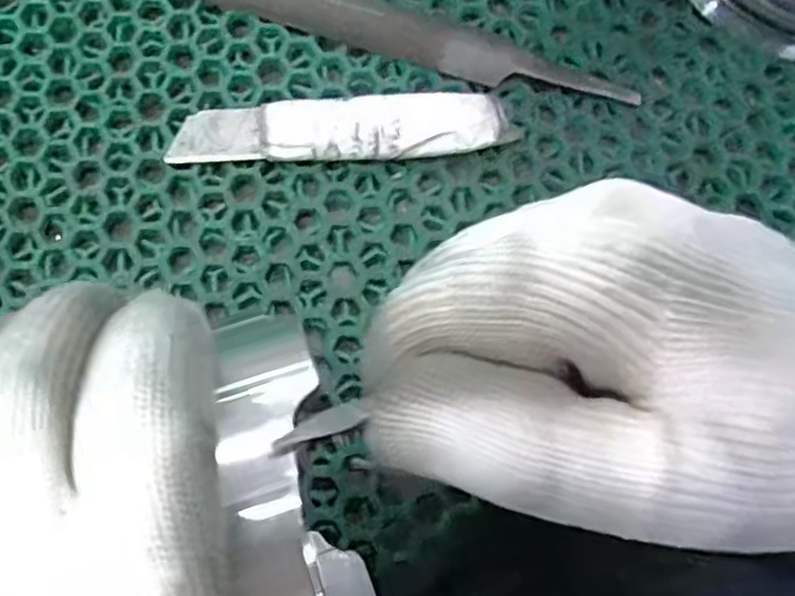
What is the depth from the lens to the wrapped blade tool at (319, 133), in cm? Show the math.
Edge pixels: (166, 151), (519, 130)
Physical size parallel to the image plane ≈ 11.7 cm
Size in the image = √((519 - 166)² + (151 - 130)²) = 354 px
Focal length ≈ 700 px
Depth = focal length · physical size / size in the image = 700 · 11.7 / 354 = 23.1 cm
